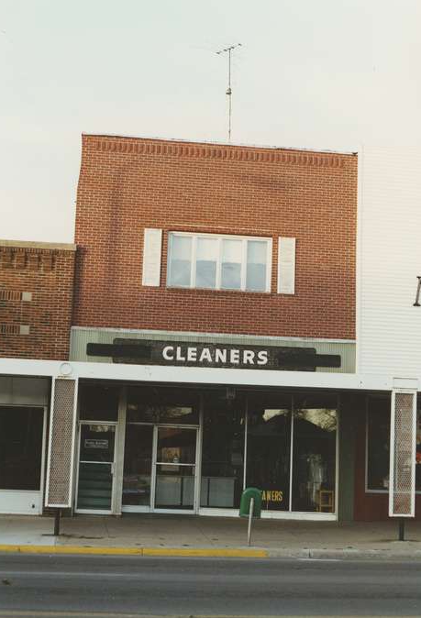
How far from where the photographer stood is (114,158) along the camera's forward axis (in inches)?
829

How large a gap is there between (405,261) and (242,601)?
12093mm

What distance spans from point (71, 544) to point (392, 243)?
9935 mm

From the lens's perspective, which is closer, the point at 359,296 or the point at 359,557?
the point at 359,557

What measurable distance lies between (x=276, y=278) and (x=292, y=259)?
0.57 metres

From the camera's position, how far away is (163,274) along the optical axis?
819 inches

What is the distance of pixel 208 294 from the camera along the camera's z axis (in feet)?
68.4

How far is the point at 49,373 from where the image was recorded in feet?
58.5

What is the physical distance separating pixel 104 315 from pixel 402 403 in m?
6.66

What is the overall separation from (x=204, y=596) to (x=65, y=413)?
7506 mm

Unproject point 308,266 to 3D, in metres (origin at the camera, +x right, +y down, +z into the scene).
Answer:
(2.22, -0.97, 21.19)

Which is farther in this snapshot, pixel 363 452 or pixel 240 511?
pixel 363 452

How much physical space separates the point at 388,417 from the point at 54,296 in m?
8.20

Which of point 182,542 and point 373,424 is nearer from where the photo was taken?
point 182,542

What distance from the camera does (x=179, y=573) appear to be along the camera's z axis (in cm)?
1304

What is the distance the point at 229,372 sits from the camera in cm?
1840

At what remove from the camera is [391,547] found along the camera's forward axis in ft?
56.3

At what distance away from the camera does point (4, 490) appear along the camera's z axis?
2086cm

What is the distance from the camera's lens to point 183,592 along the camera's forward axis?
36.5 ft

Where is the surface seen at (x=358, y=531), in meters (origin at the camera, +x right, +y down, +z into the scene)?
(3.10, 4.67, 19.69)

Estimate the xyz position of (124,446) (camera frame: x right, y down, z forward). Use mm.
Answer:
(-1964, 3144, 21339)
